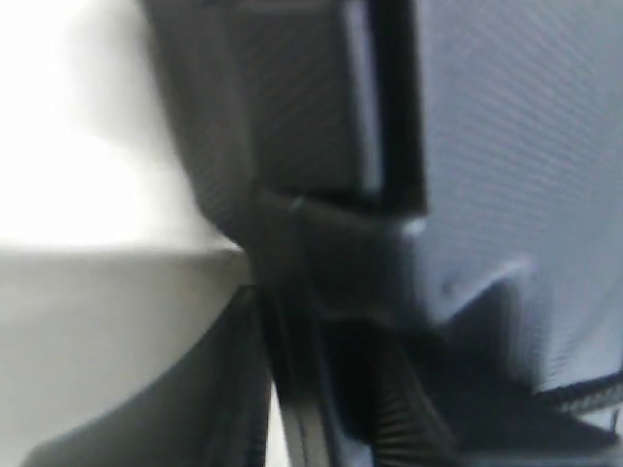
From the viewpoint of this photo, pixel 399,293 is 9 cm away.
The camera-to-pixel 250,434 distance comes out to 9 cm.
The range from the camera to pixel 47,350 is 10 cm.
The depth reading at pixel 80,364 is 11 cm.
